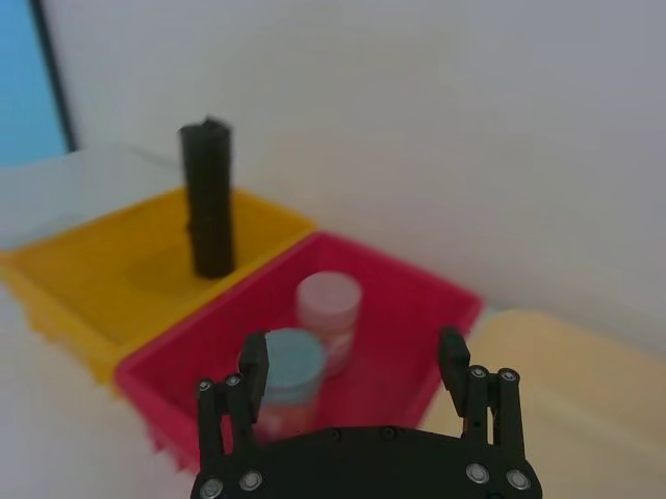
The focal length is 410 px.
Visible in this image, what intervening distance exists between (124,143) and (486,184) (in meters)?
0.650

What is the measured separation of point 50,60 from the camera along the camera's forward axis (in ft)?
2.487

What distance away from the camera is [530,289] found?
0.448 meters

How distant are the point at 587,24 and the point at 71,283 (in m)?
0.518

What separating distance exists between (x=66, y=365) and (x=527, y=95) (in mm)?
471

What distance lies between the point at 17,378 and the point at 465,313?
1.219 ft

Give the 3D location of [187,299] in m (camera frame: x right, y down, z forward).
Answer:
(-0.150, 0.053, 0.424)

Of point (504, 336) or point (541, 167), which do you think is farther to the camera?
point (541, 167)

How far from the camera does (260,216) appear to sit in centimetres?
47.4

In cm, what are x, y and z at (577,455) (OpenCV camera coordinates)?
(19.2, 16.3, 31.9)

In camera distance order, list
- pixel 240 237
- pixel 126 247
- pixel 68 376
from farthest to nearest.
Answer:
pixel 240 237, pixel 126 247, pixel 68 376

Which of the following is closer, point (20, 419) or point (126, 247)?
point (20, 419)

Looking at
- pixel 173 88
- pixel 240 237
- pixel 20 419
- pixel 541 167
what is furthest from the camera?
pixel 173 88

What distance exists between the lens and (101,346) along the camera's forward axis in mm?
279

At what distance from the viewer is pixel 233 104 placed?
22.38 inches

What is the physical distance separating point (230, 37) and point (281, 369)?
0.448 metres

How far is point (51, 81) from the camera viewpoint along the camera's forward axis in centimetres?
77.8

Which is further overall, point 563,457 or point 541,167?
point 541,167

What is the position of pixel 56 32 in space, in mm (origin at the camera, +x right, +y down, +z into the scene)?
(-492, -385, 723)

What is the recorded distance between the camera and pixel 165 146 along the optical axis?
0.691 m

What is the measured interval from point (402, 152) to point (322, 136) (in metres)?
0.108

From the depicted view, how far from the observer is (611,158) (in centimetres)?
35.9

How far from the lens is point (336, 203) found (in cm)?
54.3
